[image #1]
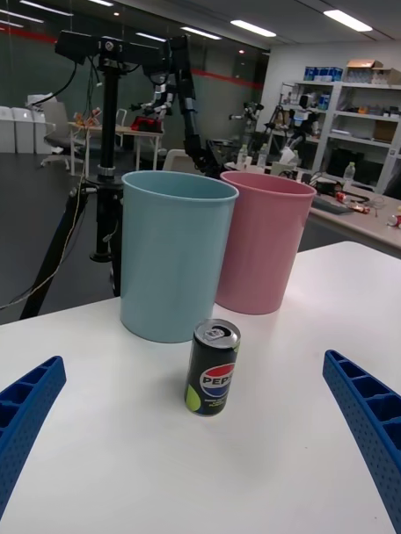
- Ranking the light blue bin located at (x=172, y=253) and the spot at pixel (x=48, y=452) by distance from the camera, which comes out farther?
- the light blue bin located at (x=172, y=253)
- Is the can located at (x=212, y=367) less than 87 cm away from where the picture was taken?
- yes
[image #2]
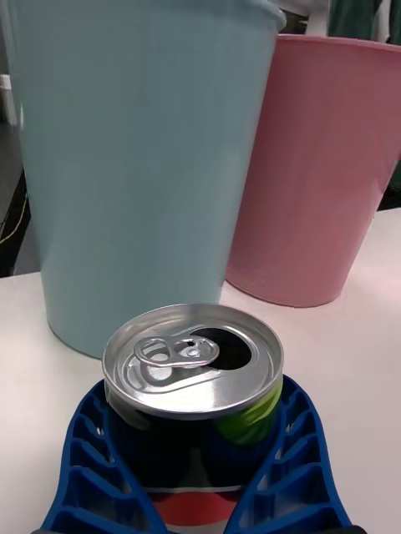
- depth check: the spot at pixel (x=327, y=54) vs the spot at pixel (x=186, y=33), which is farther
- the spot at pixel (x=327, y=54)
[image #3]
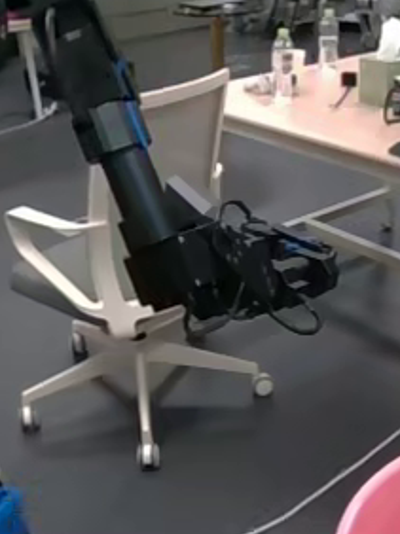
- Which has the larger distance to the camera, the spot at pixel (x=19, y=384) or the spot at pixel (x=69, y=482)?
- the spot at pixel (x=19, y=384)
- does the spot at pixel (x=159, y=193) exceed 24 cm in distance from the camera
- yes
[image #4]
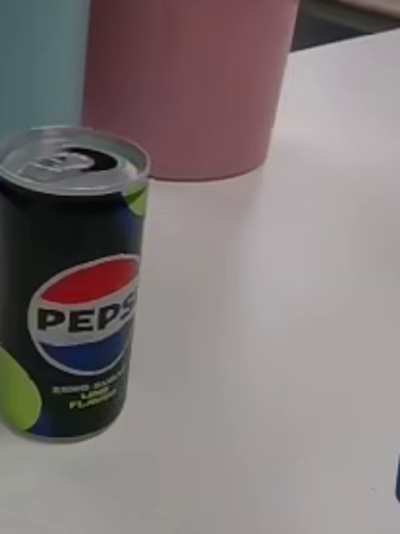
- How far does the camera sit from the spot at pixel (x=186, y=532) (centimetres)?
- about 24.7 cm
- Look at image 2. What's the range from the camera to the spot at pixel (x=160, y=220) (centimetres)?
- about 18.4 cm
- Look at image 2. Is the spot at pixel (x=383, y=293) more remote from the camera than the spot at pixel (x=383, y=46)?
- yes
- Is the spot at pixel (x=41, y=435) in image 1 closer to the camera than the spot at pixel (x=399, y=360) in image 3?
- yes
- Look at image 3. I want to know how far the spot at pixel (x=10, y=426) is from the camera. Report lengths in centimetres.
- about 213.2 cm
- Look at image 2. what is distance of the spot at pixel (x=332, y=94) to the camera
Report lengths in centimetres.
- about 23.0 cm
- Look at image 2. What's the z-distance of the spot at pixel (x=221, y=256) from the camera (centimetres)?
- about 23.6 cm
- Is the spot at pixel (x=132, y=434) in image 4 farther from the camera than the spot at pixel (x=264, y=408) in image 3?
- no
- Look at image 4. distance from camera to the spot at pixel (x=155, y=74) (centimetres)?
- about 45.4 cm
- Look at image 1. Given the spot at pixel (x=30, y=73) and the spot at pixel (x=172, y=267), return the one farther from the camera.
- the spot at pixel (x=30, y=73)
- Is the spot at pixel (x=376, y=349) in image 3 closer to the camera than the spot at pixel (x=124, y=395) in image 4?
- no
